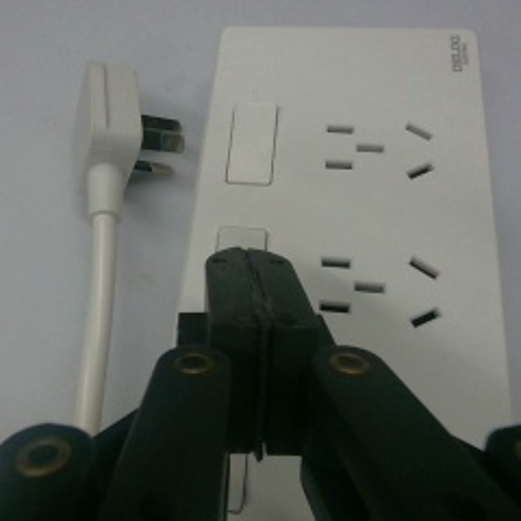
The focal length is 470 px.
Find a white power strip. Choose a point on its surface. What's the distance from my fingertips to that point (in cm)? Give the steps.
Where the fingertips would meet: pixel (240, 287), depth ≈ 11.2 cm
White power strip: pixel (344, 183), depth ≈ 13.7 cm
Forward = object depth - fingertip depth = 13.7 - 11.2 = 2.5 cm
Right of the fingertips ≈ 3.2 cm
Down from the fingertips ≈ -2.9 cm
Straight-line distance = √(forward² + right² + down²) = √(2.5² + 3.2² + (-2.9)²) = 5.0 cm
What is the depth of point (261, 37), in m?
0.16
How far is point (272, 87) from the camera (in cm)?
15.2
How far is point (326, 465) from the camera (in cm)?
6.8
